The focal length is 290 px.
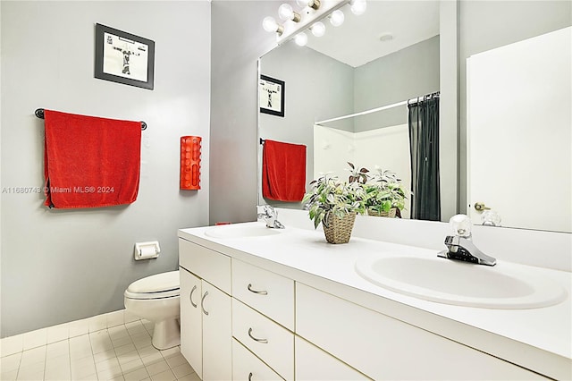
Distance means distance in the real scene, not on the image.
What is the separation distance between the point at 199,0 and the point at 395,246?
2.59 meters

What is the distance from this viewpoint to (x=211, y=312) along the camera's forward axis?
4.36 ft

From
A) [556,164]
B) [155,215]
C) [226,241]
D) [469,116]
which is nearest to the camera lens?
[556,164]

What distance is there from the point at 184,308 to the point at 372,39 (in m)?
1.68

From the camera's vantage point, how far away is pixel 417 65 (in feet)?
4.04

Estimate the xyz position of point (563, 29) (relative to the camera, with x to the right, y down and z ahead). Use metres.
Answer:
(0.83, -0.49, 0.88)

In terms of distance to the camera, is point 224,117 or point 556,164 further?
point 224,117

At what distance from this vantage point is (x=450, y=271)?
917 mm

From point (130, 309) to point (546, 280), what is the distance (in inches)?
75.4

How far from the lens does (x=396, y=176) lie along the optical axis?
1.30 meters

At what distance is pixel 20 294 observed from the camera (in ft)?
5.87

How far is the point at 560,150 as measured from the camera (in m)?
0.87

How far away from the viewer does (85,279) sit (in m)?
2.01

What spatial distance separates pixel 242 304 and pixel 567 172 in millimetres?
1135

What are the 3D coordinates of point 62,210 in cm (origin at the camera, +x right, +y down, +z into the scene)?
(-147, 13, 192)

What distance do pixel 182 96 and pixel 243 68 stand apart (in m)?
0.60

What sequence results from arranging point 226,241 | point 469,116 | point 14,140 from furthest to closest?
1. point 14,140
2. point 226,241
3. point 469,116

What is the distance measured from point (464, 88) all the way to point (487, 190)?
39cm

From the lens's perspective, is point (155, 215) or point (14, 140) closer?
point (14, 140)

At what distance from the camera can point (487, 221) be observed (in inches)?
40.5

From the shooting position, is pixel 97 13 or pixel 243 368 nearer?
pixel 243 368

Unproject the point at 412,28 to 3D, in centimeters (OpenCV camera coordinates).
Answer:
(55, -70, 126)

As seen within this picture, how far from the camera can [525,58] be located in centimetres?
95
